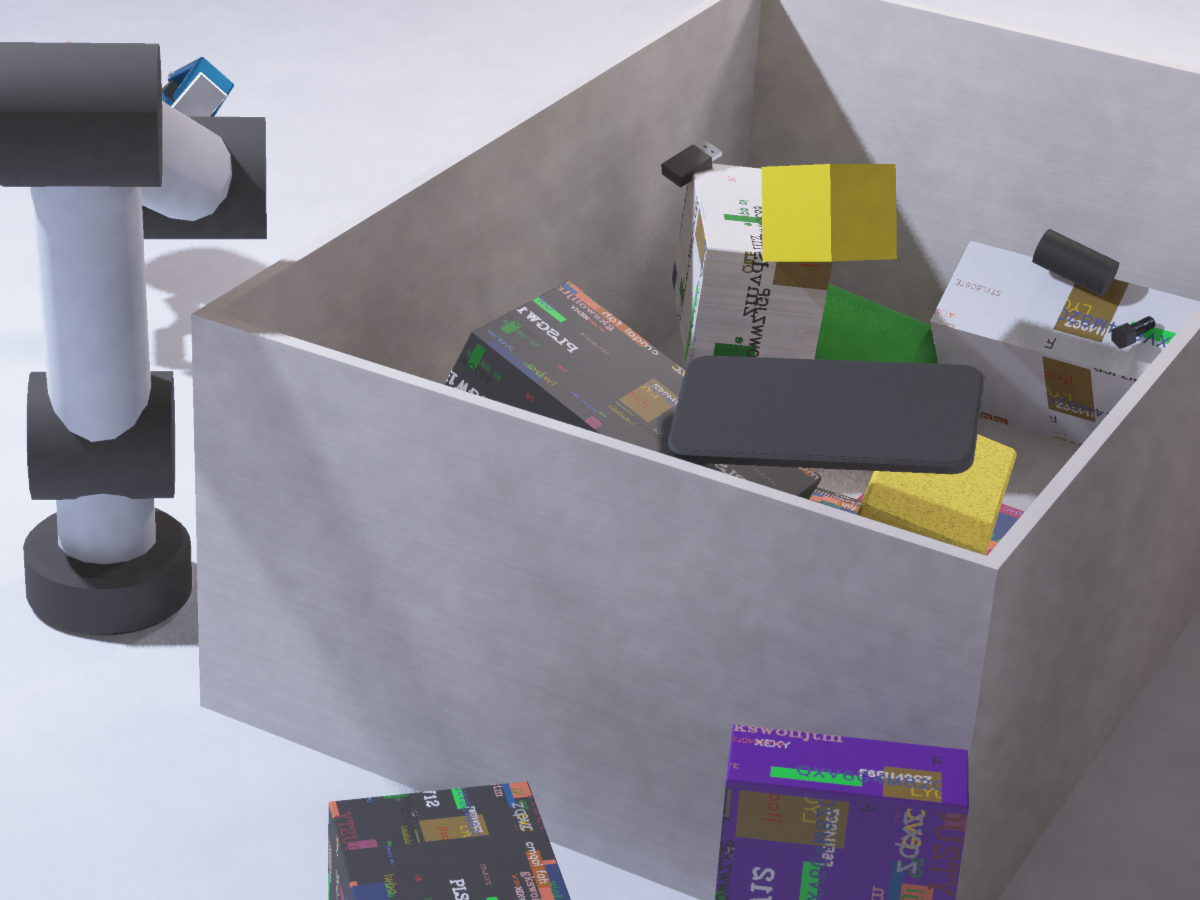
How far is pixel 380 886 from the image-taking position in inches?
44.64

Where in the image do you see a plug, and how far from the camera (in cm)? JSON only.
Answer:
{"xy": [689, 163], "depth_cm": 157.8}

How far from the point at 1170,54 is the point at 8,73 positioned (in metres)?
1.284

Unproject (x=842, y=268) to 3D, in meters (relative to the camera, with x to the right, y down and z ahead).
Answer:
(0.159, -0.119, 1.764)

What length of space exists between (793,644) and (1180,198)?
593 mm

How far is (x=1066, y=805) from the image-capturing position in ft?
4.331

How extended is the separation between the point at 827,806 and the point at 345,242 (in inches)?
17.29

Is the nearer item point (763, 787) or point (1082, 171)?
point (763, 787)

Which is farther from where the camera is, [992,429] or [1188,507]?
[992,429]

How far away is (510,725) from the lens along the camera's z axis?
125.5cm

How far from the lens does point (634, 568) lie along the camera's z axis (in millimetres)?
1179

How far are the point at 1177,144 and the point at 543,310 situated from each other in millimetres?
471

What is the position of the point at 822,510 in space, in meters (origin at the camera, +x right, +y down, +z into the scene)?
(0.093, 0.025, 1.121)

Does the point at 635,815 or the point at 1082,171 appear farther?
the point at 1082,171

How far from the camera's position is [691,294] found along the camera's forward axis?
1534mm

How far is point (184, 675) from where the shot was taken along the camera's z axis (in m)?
1.377

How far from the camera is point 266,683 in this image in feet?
4.343

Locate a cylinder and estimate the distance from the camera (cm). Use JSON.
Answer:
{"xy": [1075, 262], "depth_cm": 156.8}

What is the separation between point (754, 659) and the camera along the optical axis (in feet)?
3.830
